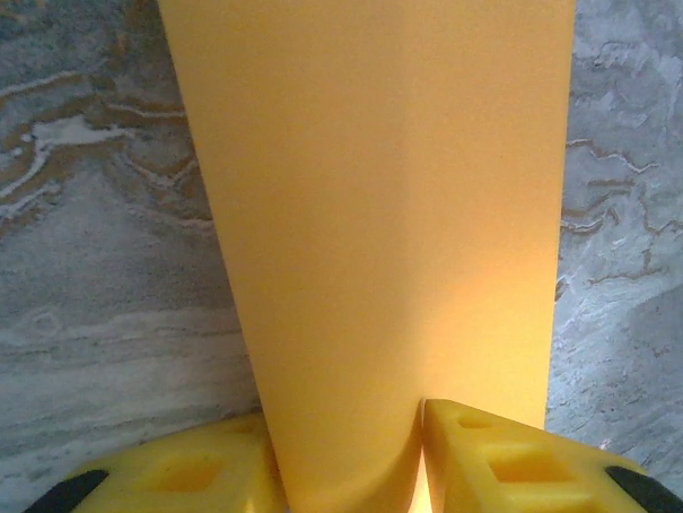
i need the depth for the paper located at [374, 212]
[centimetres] 7.4 cm.
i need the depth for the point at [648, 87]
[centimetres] 11.7 cm.
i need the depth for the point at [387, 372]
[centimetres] 8.3 cm.
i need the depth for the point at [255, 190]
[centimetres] 6.3 cm.
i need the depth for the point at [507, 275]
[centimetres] 10.5 cm.
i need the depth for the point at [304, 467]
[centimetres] 7.9 cm.
